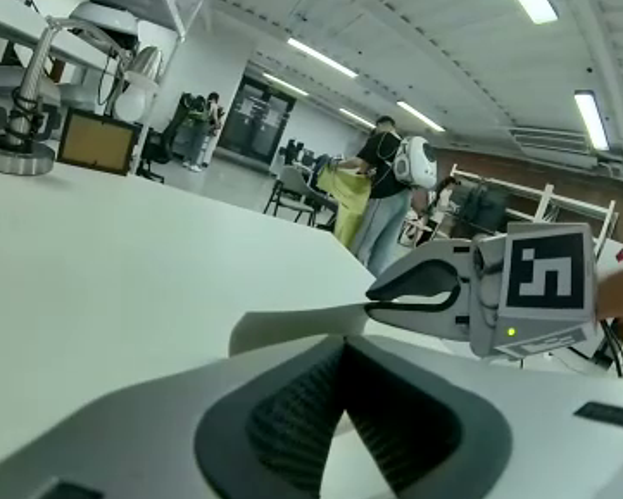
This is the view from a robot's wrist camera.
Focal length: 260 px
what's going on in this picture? a gripper with a square black and white marker is at a pale tabletop in a workshop-like room, with a couple of people in the background.
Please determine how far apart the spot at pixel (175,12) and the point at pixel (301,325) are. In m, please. 1.65
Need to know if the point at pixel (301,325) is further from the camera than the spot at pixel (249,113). no
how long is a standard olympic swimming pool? 50 metres
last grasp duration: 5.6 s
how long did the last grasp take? the last grasp took 5.6 seconds.
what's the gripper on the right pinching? the edge of a thin, pale sheet
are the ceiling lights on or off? the ceiling lights are on.
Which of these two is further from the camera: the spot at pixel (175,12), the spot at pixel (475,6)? spot at pixel (475,6)
